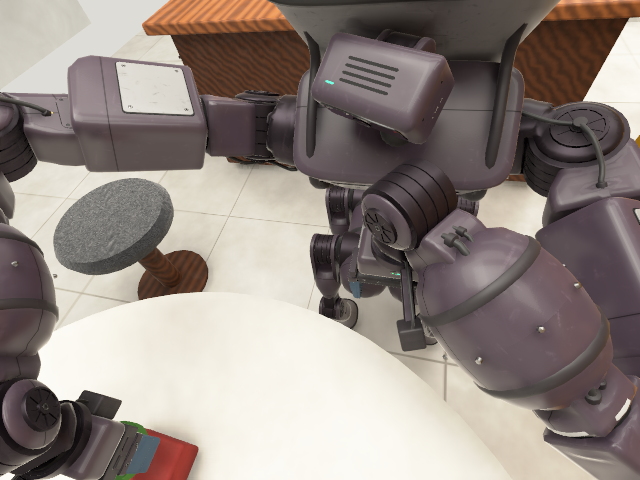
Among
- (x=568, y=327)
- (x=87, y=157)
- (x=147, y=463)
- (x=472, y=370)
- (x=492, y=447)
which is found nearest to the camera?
(x=568, y=327)

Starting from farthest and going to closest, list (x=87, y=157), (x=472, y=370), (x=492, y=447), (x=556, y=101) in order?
1. (x=556, y=101)
2. (x=492, y=447)
3. (x=87, y=157)
4. (x=472, y=370)

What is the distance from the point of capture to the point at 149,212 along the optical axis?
124.7 centimetres

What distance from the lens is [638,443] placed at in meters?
0.248

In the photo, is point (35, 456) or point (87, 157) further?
point (87, 157)

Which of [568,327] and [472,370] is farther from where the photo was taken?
[472,370]

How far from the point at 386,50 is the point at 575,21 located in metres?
1.243

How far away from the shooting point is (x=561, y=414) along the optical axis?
27.1cm

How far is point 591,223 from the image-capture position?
36.2 centimetres

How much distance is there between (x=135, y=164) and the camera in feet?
1.610

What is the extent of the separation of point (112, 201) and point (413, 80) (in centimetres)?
135.1

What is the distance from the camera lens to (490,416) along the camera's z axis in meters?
1.167

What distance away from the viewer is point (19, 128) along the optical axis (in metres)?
0.398

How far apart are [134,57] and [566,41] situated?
12.273 ft

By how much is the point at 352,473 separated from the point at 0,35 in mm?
4907

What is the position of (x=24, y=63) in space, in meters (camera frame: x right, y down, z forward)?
(-3.160, -1.887, 3.509)

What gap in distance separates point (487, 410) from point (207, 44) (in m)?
1.889

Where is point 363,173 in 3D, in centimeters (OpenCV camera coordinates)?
(6.4, -9.7, 48.0)

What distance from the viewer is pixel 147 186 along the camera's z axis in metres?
1.338

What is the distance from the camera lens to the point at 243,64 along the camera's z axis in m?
1.524

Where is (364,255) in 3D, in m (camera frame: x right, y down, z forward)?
(0.050, 0.018, 0.371)

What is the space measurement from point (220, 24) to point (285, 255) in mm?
1045

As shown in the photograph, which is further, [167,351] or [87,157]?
[167,351]
